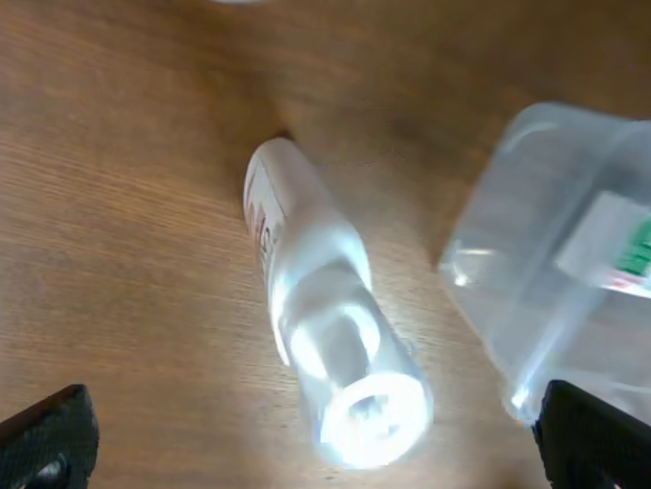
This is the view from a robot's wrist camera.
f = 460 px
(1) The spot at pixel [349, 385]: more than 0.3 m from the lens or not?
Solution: No
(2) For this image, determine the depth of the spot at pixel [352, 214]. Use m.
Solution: Approximately 0.244 m
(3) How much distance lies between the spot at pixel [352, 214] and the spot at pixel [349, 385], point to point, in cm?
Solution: Approximately 14.3 cm
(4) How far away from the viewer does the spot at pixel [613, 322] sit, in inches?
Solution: Approximately 13.1 in
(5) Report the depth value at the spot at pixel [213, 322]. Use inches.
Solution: Approximately 10.0 in
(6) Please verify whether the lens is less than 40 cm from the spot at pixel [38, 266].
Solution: Yes
